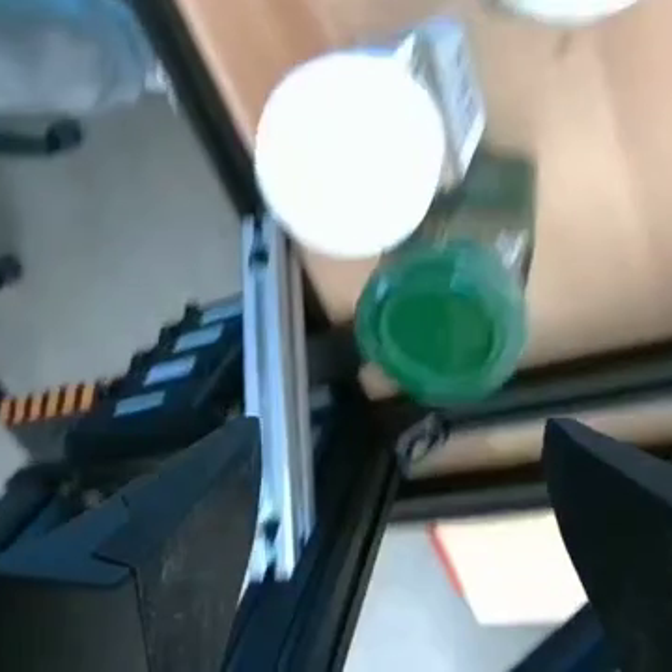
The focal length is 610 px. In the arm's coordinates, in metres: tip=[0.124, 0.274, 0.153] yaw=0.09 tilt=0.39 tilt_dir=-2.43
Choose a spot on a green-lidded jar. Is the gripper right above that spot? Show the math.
Green-lidded jar: at (439, 316)
Spot straight below the gripper: (461, 293)
Error right in the image: about -0.005 m
Error up in the image: about -0.008 m
Image right, in the arm's axes = (cos(yaw), sin(yaw)) = (cos(0.09), sin(0.09)) = (0.996, 0.090)
Image up, in the arm's axes = (-sin(yaw), cos(yaw)) = (-0.090, 0.996)
Move = error right * image right + error up * image up = -0.005 * (0.996, 0.090) + (-0.008) * (-0.090, 0.996) = (-0.004, -0.008) m
New position = tip + move = (0.124, 0.274) + (-0.004, -0.008) = (0.120, 0.266) m
Distance to move = sqrt((-0.004)^2 + (-0.008)^2) = 0.009 m
Lined up (within 0.02 m)? 0.009 < 0.02, so yes
